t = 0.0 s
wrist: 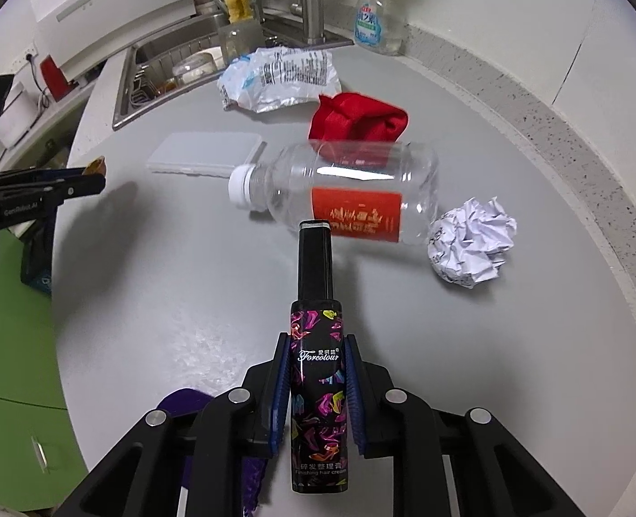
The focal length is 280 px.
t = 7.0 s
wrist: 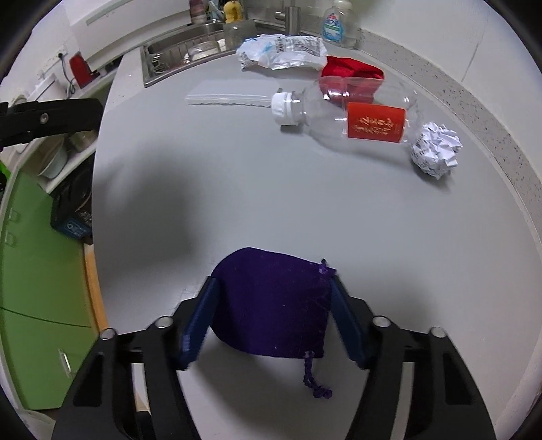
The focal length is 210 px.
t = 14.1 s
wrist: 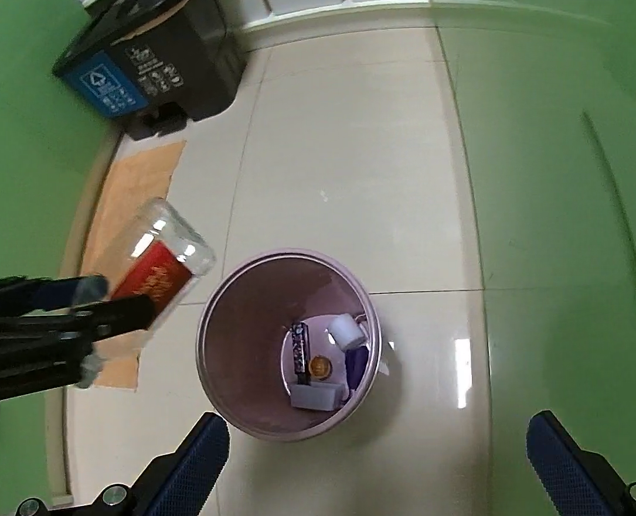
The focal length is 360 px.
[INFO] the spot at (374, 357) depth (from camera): 343 millimetres
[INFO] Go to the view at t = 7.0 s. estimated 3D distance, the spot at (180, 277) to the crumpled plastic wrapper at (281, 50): 282 millimetres
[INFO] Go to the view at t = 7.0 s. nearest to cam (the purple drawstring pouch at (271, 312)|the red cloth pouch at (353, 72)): the purple drawstring pouch
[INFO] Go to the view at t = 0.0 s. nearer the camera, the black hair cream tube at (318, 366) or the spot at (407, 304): the black hair cream tube at (318, 366)
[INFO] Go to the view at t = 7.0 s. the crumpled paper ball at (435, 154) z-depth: 123 millimetres
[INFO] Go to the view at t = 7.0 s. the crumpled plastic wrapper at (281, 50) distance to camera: 195 millimetres
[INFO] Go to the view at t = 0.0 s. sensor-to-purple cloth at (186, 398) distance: 132 millimetres
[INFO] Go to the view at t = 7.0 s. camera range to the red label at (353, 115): 127 millimetres
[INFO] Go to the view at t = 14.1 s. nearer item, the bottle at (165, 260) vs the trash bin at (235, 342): the bottle
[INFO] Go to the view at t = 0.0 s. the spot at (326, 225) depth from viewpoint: 137 millimetres
